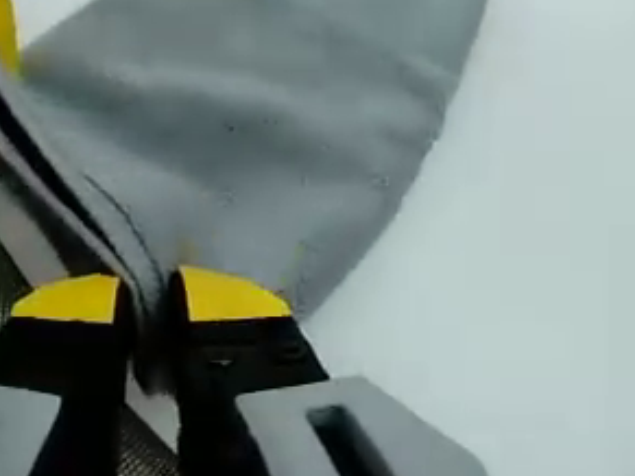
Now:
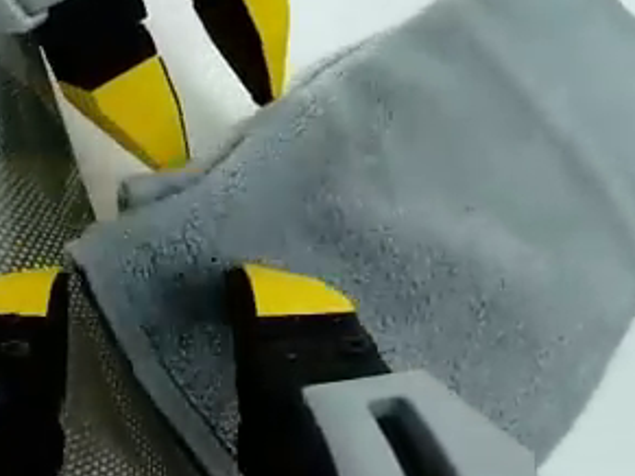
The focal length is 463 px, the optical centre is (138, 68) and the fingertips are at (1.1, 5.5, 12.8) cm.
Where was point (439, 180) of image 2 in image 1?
[188, 56]
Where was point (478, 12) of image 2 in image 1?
out of view
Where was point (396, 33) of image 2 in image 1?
out of view
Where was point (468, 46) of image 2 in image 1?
out of view
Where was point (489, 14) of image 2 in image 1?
out of view
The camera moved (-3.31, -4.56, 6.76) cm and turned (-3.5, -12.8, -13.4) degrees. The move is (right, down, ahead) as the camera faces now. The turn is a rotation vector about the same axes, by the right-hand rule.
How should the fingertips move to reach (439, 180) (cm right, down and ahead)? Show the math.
In image 1: (188, 56)
Lens distortion: too large to triangulate
Depth: about 13.3 cm
Right of the camera: about 10.5 cm
Down from the camera: about 3.9 cm
From the fingertips = (right, down, depth) - fingertips = (10.5, 3.9, 13.3) - (1.1, 5.5, 12.8) = (9.4, -1.6, 0.5) cm
Would closing now pinch that exact spot? no
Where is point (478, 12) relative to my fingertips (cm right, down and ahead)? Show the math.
In image 1: out of view, so can't triangulate
Depth: about 17.8 cm
Right of the camera: about 16.5 cm
Down from the camera: about -2.7 cm
From the fingertips = (right, down, depth) - fingertips = (16.5, -2.7, 17.8) - (1.1, 5.5, 12.8) = (15.4, -8.2, 5.0) cm
Would closing now pinch that exact spot? no
